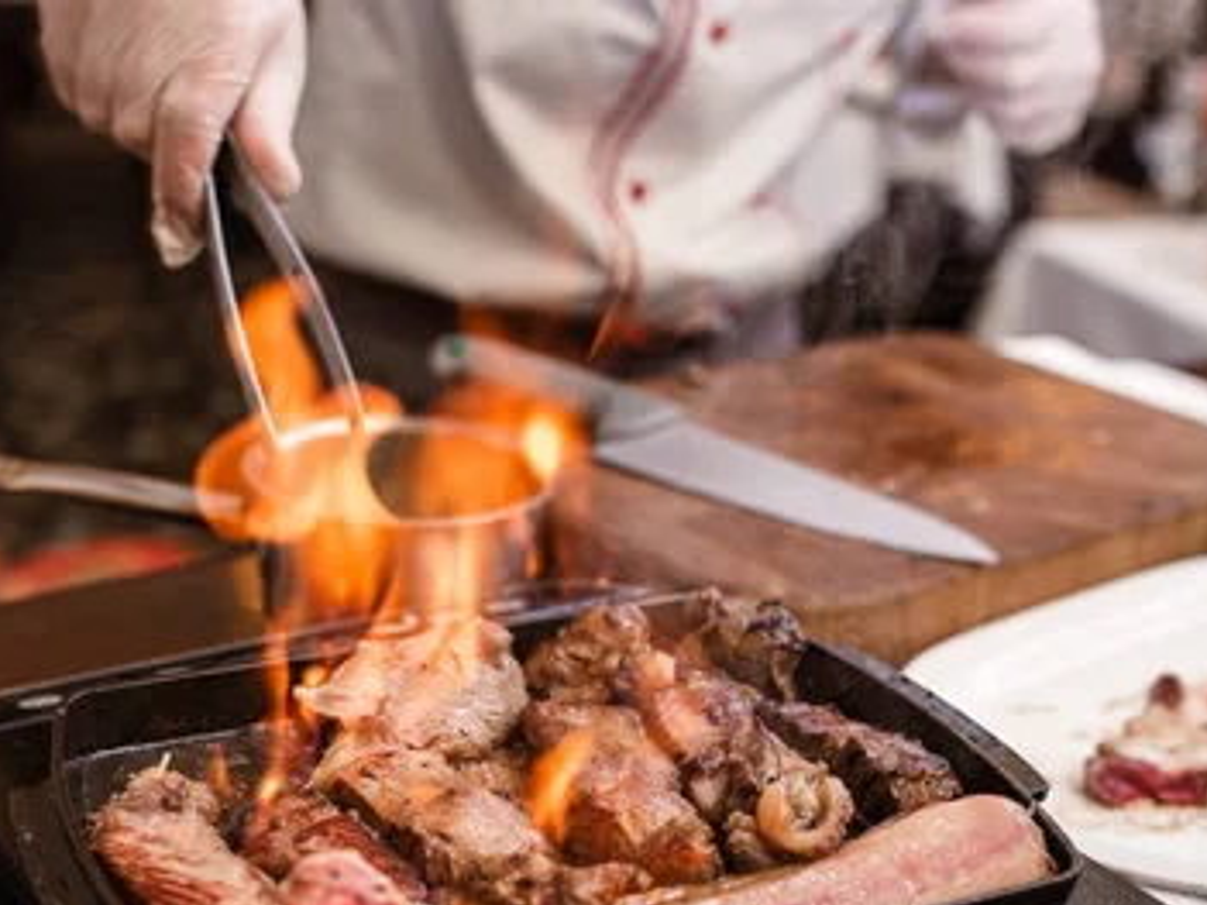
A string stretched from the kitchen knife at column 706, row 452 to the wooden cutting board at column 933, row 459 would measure 11 centimeters.
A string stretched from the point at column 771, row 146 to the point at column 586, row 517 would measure 38 centimeters.
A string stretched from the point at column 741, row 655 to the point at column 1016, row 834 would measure 13 centimeters.
